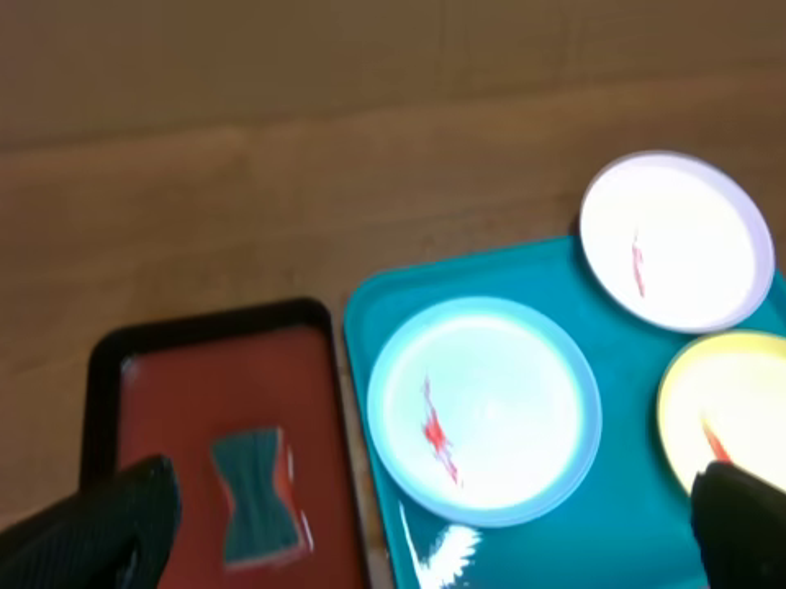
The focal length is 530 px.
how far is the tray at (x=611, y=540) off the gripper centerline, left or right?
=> 13 cm to the right.
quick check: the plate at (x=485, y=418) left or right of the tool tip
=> Right.
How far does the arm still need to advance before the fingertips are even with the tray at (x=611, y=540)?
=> 21 cm.
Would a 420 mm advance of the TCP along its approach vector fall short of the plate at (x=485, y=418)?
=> Nope.
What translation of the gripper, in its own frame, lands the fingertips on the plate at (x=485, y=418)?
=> 4 cm to the right, 21 cm down, 28 cm forward.
